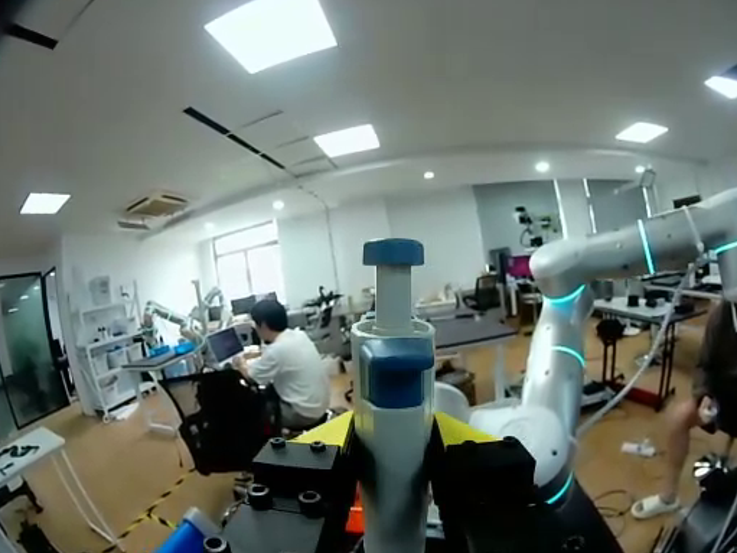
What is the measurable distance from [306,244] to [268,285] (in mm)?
1065

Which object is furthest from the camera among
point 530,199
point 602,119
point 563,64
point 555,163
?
point 530,199

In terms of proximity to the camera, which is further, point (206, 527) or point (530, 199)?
point (530, 199)

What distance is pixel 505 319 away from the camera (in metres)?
4.594

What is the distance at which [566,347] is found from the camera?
15.53 inches

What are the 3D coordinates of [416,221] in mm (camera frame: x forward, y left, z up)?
(5260, -822, 964)

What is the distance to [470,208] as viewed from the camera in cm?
515.3

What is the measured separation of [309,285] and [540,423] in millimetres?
5393

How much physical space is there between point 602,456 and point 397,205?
4.793m

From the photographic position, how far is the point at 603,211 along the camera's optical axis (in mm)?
4565

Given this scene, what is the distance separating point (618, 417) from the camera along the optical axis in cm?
145.3

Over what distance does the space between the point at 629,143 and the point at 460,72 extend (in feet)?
10.381

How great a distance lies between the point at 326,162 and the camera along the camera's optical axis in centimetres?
353.2

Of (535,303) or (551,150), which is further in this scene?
(535,303)

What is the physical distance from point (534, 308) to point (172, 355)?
15.803 ft

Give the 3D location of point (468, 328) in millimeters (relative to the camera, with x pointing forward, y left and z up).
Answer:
(2011, -684, -355)

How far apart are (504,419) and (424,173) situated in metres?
4.298

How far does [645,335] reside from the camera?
2.688 meters

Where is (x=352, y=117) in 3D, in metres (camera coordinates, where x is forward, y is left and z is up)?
(2.519, 0.164, 1.445)

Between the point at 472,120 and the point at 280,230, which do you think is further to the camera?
the point at 280,230

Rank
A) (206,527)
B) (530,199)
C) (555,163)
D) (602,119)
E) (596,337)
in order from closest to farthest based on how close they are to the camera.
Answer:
(206,527) → (602,119) → (596,337) → (555,163) → (530,199)

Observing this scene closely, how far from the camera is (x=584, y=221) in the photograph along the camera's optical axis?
15.628 feet

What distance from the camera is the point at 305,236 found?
216.54 inches
